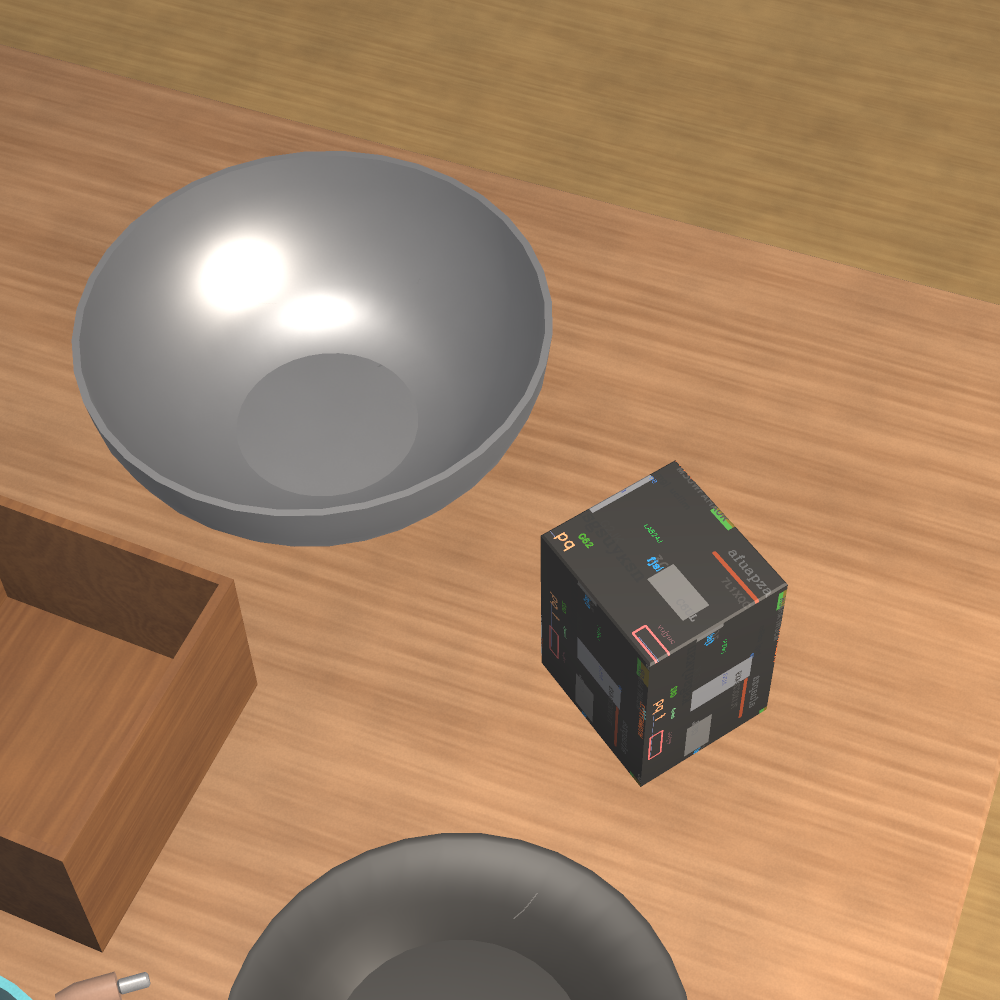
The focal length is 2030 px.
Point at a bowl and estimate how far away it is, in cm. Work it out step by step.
Position in the image: (314, 346)
Edge pixels: (72, 349), (549, 349)
Size in the image = 549 - 72 = 477 px
True size ≈ 18.8 cm
Depth = focal length × true size / size in the image = 2030 × 18.8 / 477 = 80.0 cm
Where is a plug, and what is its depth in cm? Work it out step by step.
Position in the image: (104, 987)
Edge pixels: (68, 986), (148, 986)
Size in the image = 148 - 68 = 80 px
True size ≈ 2.7 cm
Depth = focal length × true size / size in the image = 2030 × 2.7 / 80 = 68.5 cm
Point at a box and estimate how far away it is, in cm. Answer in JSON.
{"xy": [659, 620], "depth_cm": 69.6}
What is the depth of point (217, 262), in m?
0.872
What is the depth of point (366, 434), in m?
0.853
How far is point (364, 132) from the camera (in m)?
1.893
